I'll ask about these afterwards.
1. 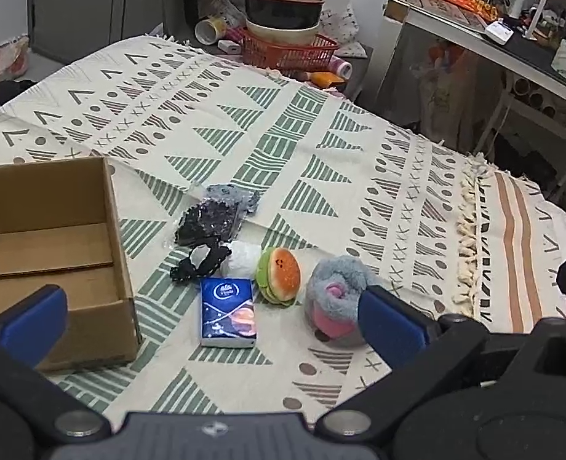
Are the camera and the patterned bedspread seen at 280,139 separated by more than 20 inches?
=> Yes
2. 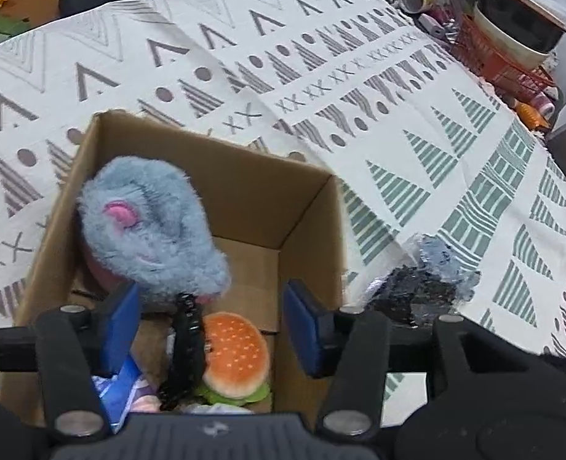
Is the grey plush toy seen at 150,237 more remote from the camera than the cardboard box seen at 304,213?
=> No
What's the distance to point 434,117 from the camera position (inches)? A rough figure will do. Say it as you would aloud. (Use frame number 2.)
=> Twenty-one inches
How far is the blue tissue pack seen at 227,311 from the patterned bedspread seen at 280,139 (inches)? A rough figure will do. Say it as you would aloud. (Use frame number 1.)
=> Fourteen inches
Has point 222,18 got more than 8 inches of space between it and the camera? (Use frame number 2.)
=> Yes
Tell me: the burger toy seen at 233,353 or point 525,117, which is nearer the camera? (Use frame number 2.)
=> The burger toy seen at 233,353
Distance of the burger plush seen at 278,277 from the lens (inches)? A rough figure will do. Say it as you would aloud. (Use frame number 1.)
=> Eighteen inches
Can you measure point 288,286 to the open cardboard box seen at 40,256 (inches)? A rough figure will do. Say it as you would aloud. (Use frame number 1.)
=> Eleven inches
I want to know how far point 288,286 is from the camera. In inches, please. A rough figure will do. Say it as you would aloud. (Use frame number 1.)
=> Eighteen inches
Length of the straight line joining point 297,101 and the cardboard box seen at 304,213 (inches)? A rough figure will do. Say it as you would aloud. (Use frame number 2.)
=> Seven inches
